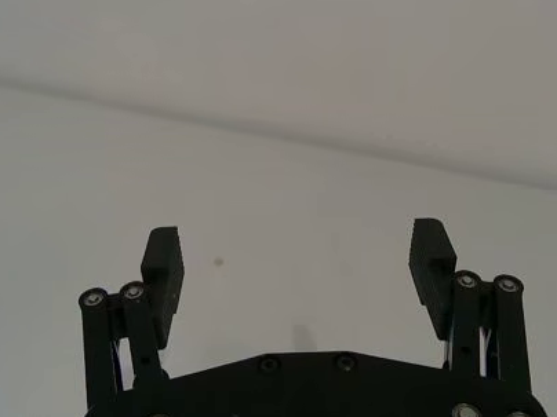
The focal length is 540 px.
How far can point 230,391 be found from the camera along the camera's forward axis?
0.383 ft

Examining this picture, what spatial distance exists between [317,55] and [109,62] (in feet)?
0.79

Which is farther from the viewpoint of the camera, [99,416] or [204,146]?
[204,146]

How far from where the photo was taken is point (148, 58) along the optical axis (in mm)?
585

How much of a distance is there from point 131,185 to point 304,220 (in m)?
0.16

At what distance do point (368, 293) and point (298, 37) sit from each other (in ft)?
0.85

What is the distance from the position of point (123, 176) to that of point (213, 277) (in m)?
0.15

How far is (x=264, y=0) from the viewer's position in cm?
50.7

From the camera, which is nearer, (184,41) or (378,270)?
(378,270)

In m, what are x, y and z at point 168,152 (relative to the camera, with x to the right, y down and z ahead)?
(-0.111, -0.057, 0.544)

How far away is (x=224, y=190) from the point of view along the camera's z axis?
0.50 m

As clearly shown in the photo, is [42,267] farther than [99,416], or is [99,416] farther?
[42,267]

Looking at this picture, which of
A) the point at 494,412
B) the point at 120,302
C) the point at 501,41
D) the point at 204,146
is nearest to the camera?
the point at 494,412

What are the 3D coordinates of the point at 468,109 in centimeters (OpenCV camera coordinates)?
(18.5, -9.7, 52.4)

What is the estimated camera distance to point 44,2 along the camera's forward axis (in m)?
0.57

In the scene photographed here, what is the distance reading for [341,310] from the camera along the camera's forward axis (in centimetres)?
40.3

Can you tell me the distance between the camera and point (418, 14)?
476mm

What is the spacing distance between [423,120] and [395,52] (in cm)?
7.9

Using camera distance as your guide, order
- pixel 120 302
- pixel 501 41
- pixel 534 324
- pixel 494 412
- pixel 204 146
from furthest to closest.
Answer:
pixel 204 146 → pixel 501 41 → pixel 534 324 → pixel 120 302 → pixel 494 412

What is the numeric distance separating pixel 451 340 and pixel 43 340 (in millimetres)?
300

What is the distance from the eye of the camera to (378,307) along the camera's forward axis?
16.06 inches

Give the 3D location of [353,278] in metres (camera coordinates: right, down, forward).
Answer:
(0.058, 0.054, 0.429)

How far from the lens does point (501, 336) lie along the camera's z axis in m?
0.14
